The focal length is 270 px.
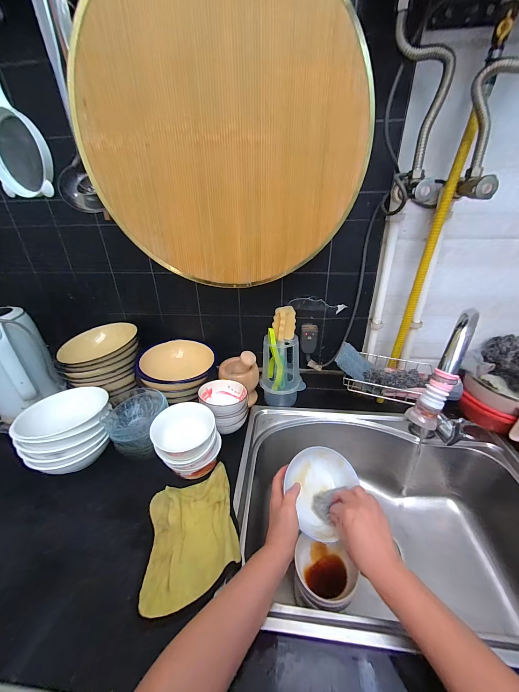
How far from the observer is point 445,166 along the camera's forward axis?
20.28 inches

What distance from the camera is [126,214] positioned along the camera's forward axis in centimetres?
45.7

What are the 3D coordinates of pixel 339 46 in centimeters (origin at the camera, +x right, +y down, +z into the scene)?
(11.4, -43.0, 38.7)

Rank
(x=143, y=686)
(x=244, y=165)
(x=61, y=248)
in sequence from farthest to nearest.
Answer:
(x=61, y=248)
(x=244, y=165)
(x=143, y=686)

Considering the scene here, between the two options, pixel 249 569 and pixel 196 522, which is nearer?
pixel 249 569

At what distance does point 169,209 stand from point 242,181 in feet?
0.44

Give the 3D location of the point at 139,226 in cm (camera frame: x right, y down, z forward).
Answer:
(-20.9, -20.8, 46.8)

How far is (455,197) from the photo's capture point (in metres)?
0.49

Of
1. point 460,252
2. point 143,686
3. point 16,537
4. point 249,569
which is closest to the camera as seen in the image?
point 143,686

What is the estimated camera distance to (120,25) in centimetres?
35.2

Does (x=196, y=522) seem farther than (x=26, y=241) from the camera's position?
No

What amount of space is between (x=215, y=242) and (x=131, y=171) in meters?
0.17

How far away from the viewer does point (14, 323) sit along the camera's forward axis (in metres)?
0.61

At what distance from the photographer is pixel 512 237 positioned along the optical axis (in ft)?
1.85

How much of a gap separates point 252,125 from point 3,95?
0.39m

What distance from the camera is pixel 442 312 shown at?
0.65 meters

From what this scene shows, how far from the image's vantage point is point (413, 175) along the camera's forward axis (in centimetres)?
45.7

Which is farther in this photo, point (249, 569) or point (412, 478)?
point (412, 478)

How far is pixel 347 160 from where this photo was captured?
45.7 centimetres

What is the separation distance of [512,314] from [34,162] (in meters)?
1.04

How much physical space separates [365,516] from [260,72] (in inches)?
26.39

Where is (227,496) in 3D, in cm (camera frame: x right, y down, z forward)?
(-5.8, 27.8, 49.8)

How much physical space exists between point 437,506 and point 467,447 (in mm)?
173
